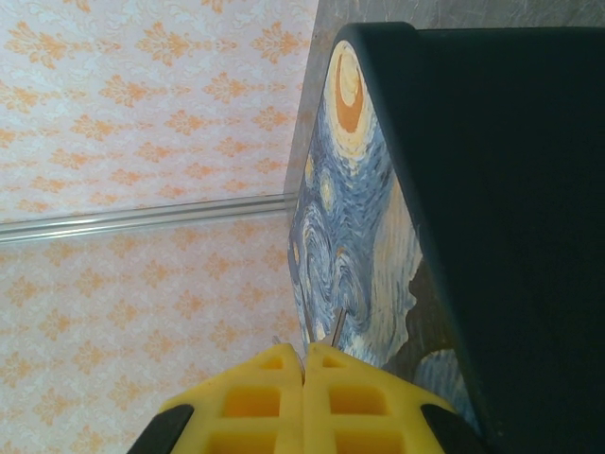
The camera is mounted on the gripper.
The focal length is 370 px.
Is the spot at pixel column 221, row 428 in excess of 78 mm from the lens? No
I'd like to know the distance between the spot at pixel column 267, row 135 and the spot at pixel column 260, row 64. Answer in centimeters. My estimate is 15 cm.
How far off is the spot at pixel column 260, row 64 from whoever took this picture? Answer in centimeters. About 45 cm from the camera.
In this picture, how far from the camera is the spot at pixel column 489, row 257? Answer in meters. Roughly 0.07 m from the viewpoint.
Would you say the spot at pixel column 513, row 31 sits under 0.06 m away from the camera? No
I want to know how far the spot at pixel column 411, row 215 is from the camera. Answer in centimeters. Maybe 8 cm.
